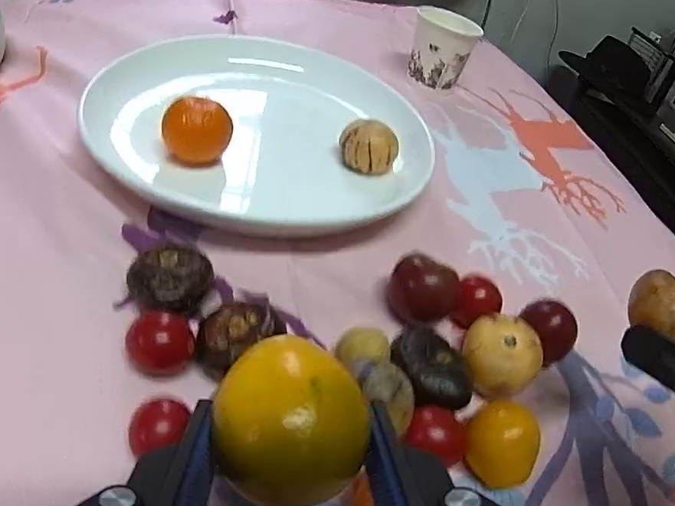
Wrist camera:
### In 'from the camera, the paper cup is on the ___ of the yellow-orange citrus fruit at (x=290, y=420)', which option is incorrect, right or left?
left

### Which side of the yellow-orange citrus fruit at (x=290, y=420) would I tap, left or right as seen in the image, to move it closer to the paper cup?
left

### If the orange fruit at (x=197, y=129) stays put and the striped tan fruit at (x=369, y=147) is nudged sideways toward it, is the striped tan fruit at (x=369, y=147) nudged left or right?
left

### Of two statements, 'the orange fruit at (x=197, y=129) is left of the centre' and 'the orange fruit at (x=197, y=129) is right of the centre', which is false, the first or the second?
the second

### A rangefinder aimed at the orange fruit at (x=197, y=129) accidentally measured the yellow-orange citrus fruit at (x=290, y=420) instead. Is the resulting reading for the orange fruit at (x=197, y=129) too high or too low?
too low

